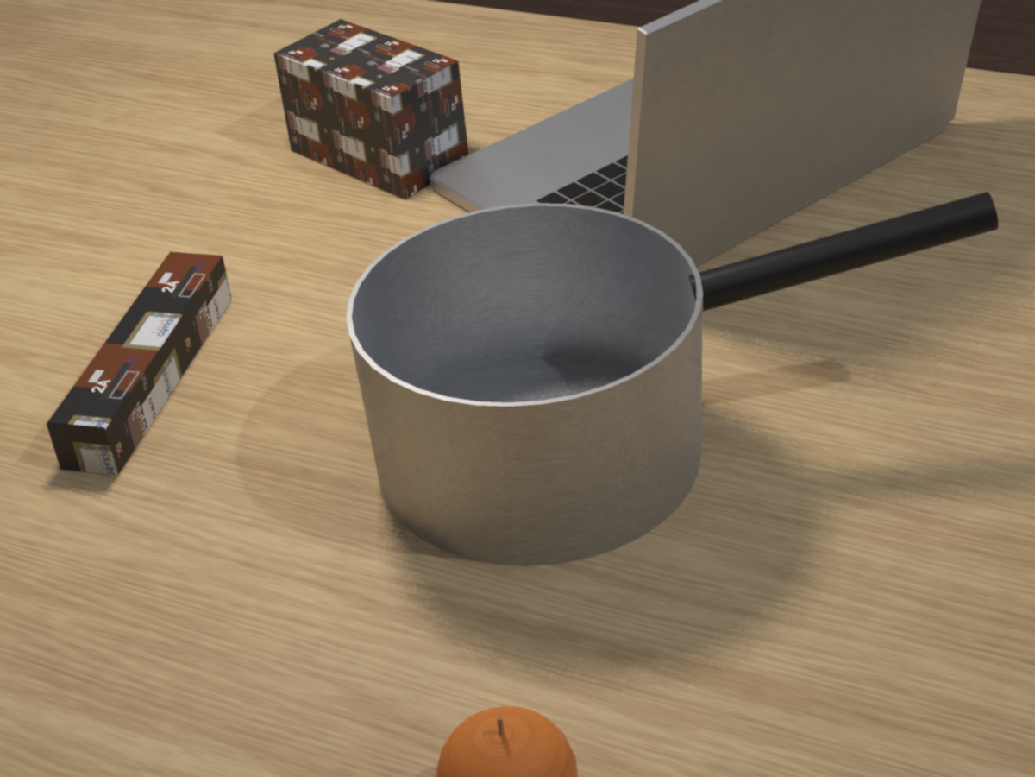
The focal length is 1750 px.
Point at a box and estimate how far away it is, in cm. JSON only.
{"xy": [140, 364], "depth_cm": 109.7}
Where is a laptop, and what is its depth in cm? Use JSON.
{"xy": [737, 116], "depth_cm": 113.1}
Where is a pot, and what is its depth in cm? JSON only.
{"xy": [557, 337], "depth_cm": 111.5}
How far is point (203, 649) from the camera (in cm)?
94.5
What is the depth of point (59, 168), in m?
1.386
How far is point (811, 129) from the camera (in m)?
1.196
